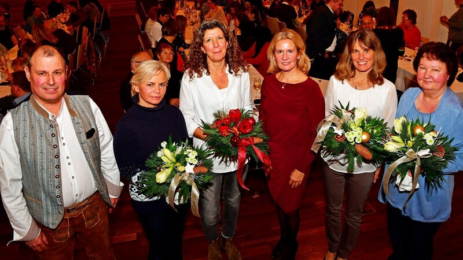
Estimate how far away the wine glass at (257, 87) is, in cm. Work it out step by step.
Opposite edges: (258, 78), (255, 94)
Physical span ~ 18.8 cm
Span in pixels = sqrt((258 - 255)**2 + (94 - 78)**2) = 16 px
Focal length ~ 400 px
Distance from the camera = focal length * physical span / span in pixels = 400 * 18.8 / 16 = 470.0 cm
